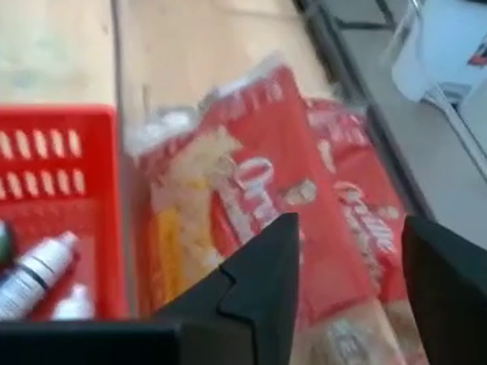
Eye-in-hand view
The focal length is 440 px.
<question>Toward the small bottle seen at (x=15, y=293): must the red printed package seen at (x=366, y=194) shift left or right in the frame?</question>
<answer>left</answer>
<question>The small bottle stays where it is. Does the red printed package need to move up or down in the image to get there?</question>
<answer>down</answer>
